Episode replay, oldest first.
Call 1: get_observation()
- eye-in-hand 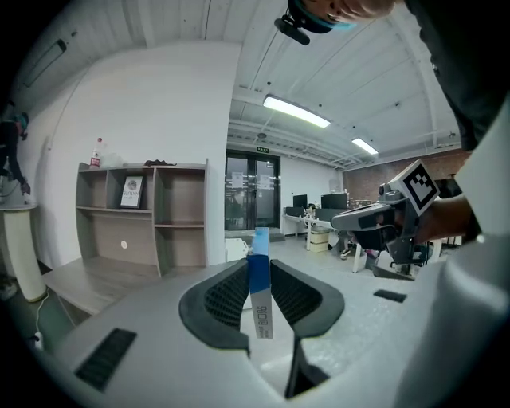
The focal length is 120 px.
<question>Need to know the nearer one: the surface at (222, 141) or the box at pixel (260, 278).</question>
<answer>The box at pixel (260, 278)</answer>
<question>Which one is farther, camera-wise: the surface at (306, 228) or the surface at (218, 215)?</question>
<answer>The surface at (306, 228)</answer>
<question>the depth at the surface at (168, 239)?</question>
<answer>58.4cm</answer>
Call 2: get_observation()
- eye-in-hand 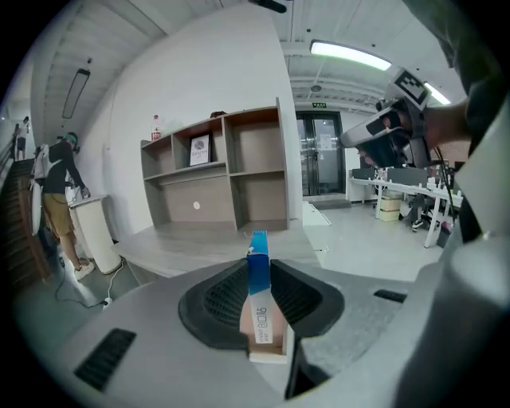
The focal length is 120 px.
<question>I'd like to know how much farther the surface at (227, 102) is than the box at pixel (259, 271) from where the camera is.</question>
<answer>44.8cm</answer>
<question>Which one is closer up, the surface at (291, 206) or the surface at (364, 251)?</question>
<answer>The surface at (291, 206)</answer>
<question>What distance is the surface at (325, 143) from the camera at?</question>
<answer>273.5cm</answer>
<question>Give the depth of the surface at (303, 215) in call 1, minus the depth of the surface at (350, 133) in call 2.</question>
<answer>263.2cm</answer>
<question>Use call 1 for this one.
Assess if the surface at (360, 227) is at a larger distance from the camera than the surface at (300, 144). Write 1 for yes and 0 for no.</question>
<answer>0</answer>
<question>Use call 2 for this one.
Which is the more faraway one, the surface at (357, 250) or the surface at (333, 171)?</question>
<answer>The surface at (333, 171)</answer>
